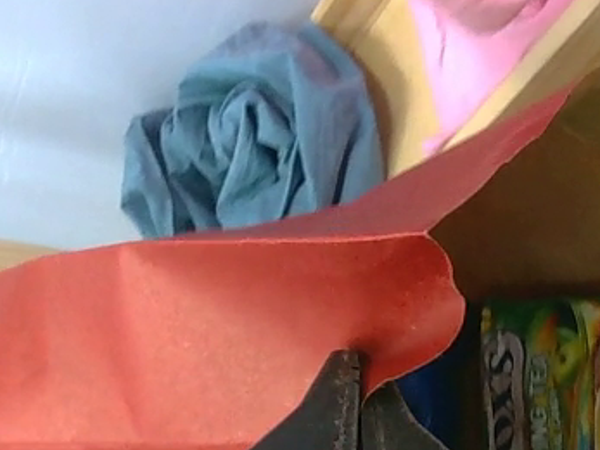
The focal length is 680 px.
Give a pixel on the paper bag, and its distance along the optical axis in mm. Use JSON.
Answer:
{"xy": [146, 350], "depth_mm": 157}

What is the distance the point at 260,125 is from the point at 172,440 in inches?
15.53

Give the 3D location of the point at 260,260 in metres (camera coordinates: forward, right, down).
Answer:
(0.146, -0.008, 0.008)

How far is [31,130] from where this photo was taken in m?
0.655

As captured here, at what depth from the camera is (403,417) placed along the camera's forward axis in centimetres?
10.2

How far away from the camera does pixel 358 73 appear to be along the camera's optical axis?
536mm

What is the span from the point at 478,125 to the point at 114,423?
306 mm

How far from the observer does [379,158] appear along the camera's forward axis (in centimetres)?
52.9

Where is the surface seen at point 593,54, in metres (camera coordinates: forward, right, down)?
(0.375, 0.166, -0.096)

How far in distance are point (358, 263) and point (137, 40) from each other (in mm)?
541

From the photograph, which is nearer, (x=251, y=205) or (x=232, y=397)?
(x=232, y=397)

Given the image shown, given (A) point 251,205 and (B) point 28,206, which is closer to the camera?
(A) point 251,205

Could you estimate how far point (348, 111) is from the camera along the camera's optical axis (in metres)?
0.511

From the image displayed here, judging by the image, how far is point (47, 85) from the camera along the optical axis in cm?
63.0

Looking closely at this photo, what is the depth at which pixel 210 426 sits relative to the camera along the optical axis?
146 millimetres

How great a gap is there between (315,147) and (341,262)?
37.1 cm

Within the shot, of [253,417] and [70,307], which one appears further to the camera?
[70,307]

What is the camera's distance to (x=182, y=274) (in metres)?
0.156
